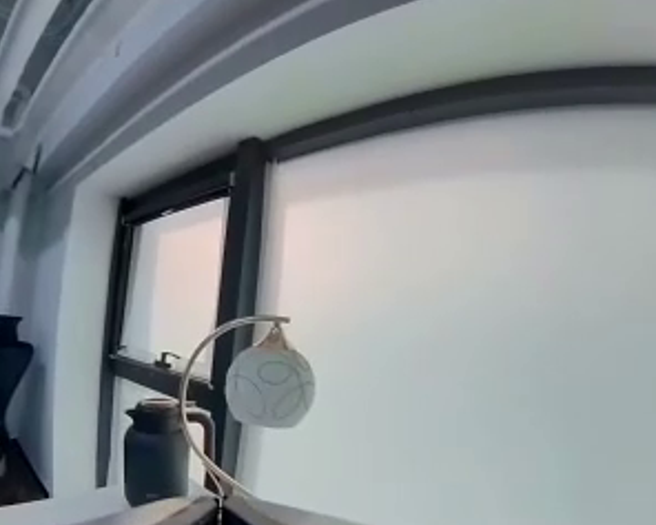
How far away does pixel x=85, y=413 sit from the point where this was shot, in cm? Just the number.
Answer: 128.9
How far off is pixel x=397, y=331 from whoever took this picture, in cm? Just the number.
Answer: 86.4
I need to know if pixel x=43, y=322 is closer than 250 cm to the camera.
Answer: yep
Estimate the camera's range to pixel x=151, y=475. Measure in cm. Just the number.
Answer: 46.8
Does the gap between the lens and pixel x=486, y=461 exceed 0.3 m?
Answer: yep
